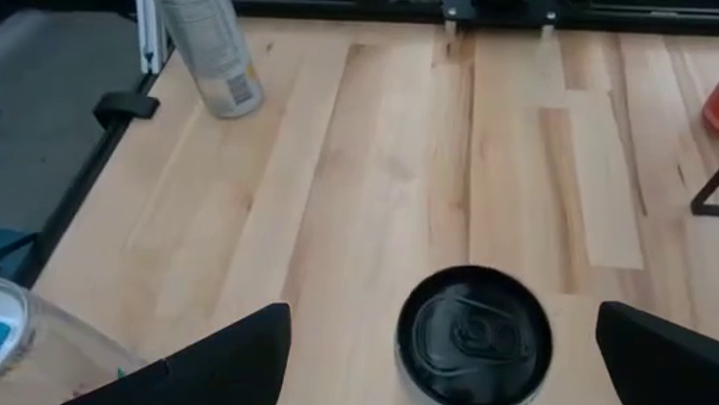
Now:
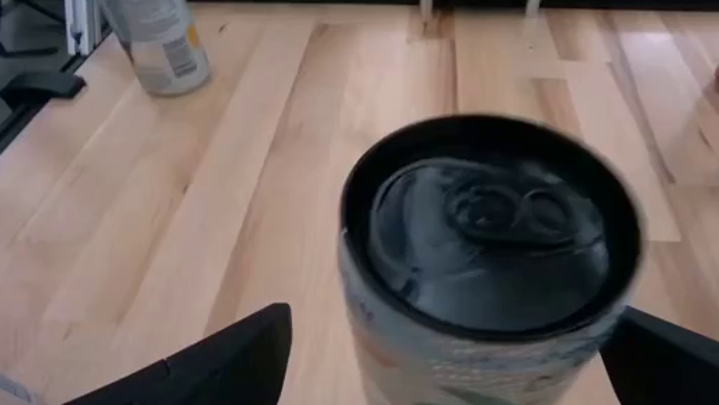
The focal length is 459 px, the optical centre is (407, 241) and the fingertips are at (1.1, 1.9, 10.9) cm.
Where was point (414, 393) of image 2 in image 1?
out of view
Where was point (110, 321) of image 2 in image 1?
[203, 317]
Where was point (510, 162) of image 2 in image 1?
[491, 301]
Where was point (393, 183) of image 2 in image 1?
[427, 307]
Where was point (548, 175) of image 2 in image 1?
[511, 312]
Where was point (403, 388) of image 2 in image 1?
out of view
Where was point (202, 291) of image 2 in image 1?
[269, 294]
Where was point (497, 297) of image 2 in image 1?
[473, 385]
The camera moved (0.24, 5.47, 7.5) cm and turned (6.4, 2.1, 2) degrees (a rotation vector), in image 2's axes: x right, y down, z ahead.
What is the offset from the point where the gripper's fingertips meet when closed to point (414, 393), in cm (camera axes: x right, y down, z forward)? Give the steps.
Same point in image 1: out of view, so can't triangulate
Depth ≈ 8.9 cm
Right of the camera = (x − centre x) × depth ÷ focal length = (414 − 407) × 8.9 ÷ 459 = 0.1 cm
Down from the camera = (y − centre y) × depth ÷ focal length = (393 − 241) × 8.9 ÷ 459 = 2.9 cm
From the fingertips = (right, down, depth) − fingertips = (0.1, 2.9, 8.9) − (1.1, 1.9, 10.9) = (-1.0, 1.0, -2.0) cm
Between the fingers? yes
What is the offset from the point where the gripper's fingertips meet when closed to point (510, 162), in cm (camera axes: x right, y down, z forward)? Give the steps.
Same point in image 1: (491, 301)
Lens distortion: small
With the camera's turn undone = (491, 301) rotated by (-6.4, -2.1, -2) degrees = (478, 351)
Parallax in y = 351 − 162 = 189 px
Pixels from centre = 351 − 241 = 110 px
Depth = (focal length × move down − pixels from centre × move ahead) ÷ parallax = (459 × 5.47 − 110 × 7.5) ÷ 189 = (2510.73 − 825) ÷ 189 = 1685.73 ÷ 189 = 8.9 cm
Right of the camera = (x − centre x) × depth ÷ focal length = (510 − 407) × 8.9 ÷ 459 = 2.0 cm
Down from the camera = (y − centre y) × depth ÷ focal length = (162 − 241) × 8.9 ÷ 459 = -1.5 cm
From the fingertips = (right, down, depth) − fingertips = (2.0, -1.5, 8.9) − (1.1, 1.9, 10.9) = (0.9, -3.4, -2.0) cm
Between the fingers? no
